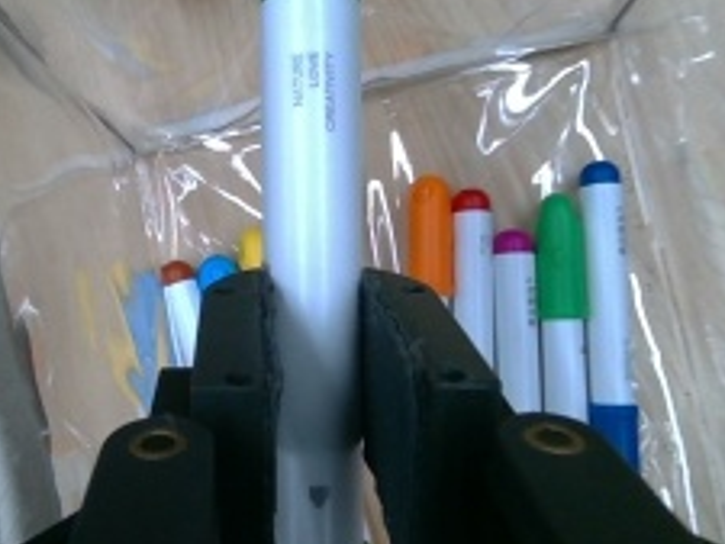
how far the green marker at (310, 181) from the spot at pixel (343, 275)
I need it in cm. about 1.5 cm
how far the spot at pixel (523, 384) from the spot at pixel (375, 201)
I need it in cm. about 8.9 cm
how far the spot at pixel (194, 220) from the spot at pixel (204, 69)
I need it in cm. about 6.5 cm
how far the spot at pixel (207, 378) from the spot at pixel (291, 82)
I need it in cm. about 5.3 cm
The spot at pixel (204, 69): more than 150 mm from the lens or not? yes
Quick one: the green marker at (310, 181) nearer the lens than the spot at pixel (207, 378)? no
